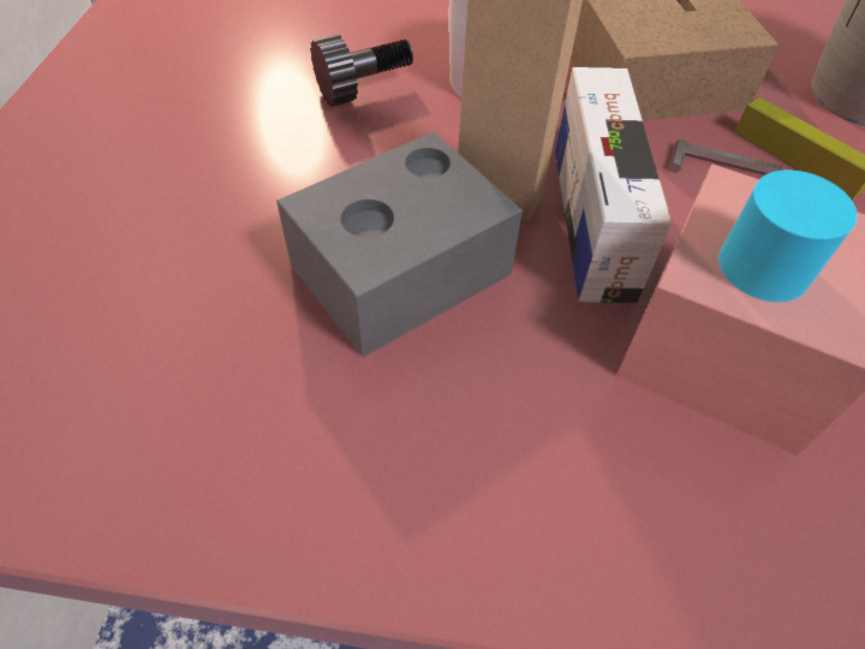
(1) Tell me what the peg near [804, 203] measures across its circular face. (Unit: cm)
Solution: 3.4 cm.
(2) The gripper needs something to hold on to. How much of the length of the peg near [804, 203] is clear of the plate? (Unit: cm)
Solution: 3.3 cm.
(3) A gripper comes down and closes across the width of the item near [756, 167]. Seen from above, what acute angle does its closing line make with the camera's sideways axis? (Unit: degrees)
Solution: 71°.
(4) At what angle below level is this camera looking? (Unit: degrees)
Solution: 53°.
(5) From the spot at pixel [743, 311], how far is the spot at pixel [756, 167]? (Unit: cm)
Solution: 17.7 cm.
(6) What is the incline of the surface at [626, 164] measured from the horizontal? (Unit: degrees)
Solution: 0°.
